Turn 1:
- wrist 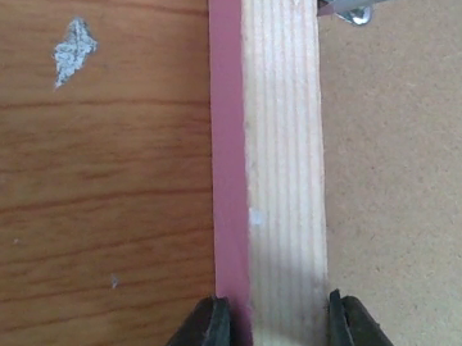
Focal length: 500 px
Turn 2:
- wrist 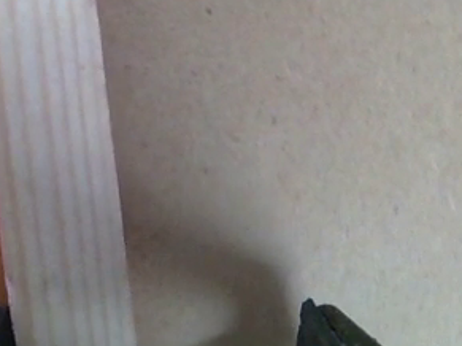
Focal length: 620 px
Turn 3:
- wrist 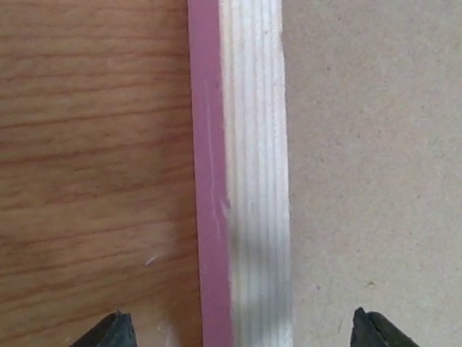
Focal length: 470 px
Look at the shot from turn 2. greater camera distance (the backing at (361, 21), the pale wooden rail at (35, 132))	the backing
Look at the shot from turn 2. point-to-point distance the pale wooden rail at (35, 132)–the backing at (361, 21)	6.1 centimetres
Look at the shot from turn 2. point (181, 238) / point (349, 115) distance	3.6 centimetres
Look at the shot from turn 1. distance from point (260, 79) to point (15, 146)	4.5 centimetres
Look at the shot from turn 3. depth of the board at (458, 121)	14.7 centimetres
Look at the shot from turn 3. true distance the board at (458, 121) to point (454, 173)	1.6 centimetres
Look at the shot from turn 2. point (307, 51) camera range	10.6 centimetres
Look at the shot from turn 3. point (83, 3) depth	10.5 centimetres
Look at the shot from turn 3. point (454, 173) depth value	14.7 centimetres
